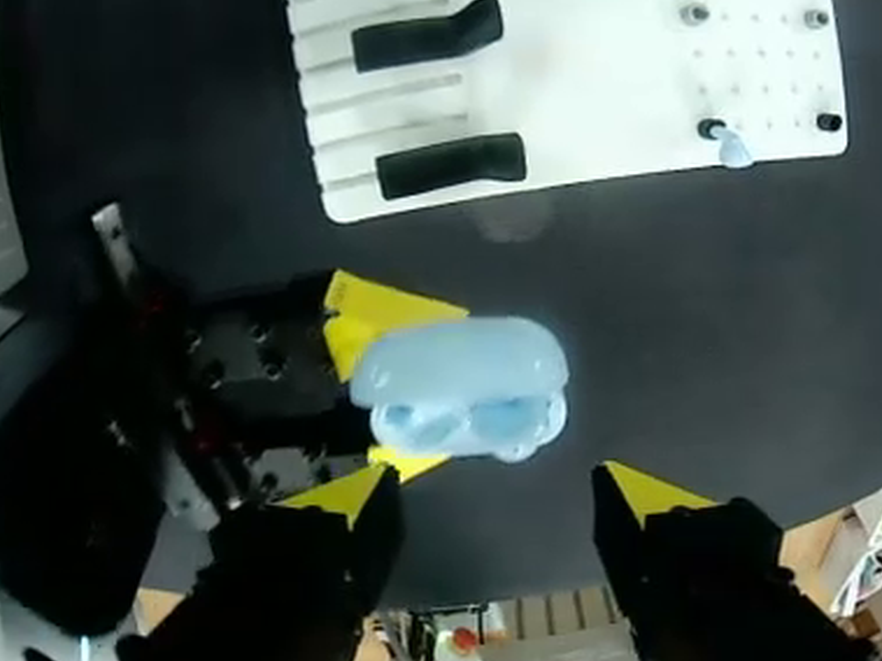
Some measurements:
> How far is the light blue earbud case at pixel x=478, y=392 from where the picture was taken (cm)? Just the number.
10.1
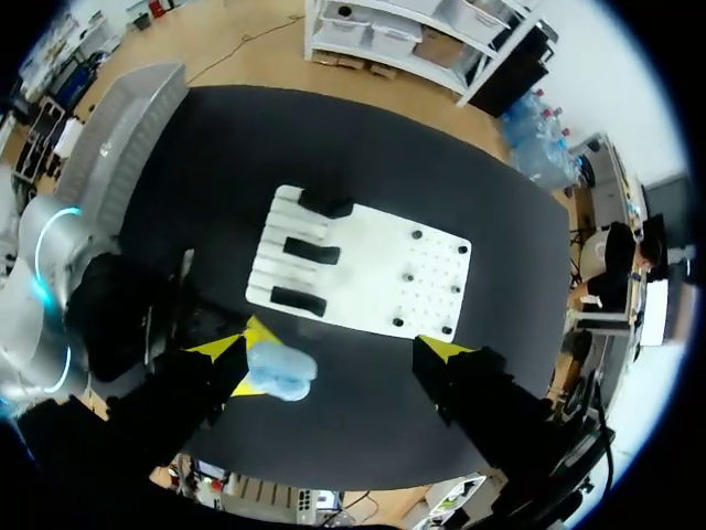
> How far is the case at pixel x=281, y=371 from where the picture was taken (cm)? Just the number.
13.9
